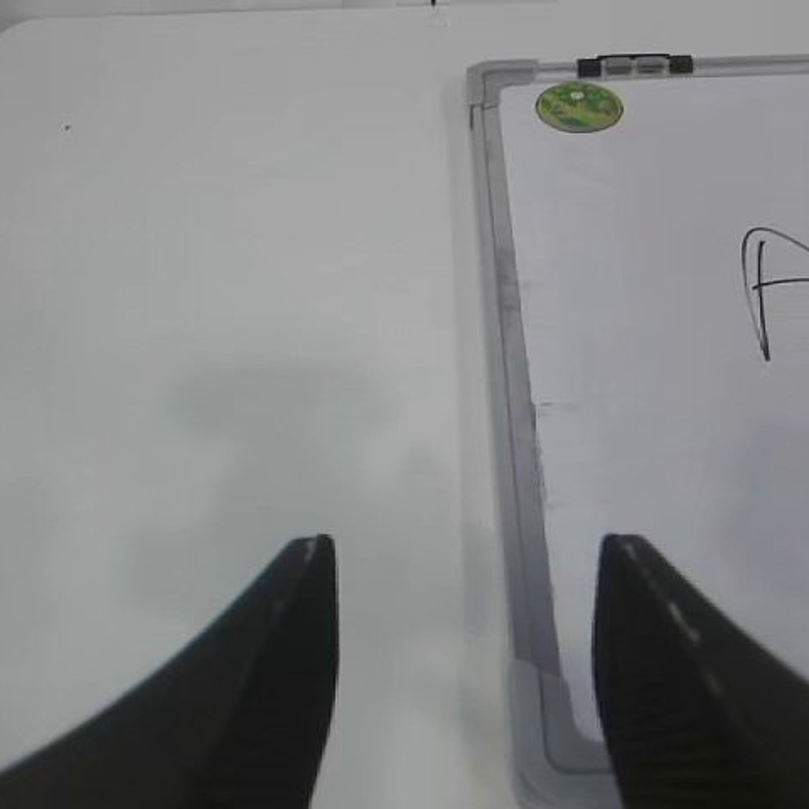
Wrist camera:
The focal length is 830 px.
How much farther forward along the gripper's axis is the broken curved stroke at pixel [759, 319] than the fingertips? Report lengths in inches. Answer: About 12.0 in, forward only.
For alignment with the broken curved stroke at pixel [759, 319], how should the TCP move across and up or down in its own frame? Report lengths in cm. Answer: Move 15.2 cm to the right and 4.8 cm down.
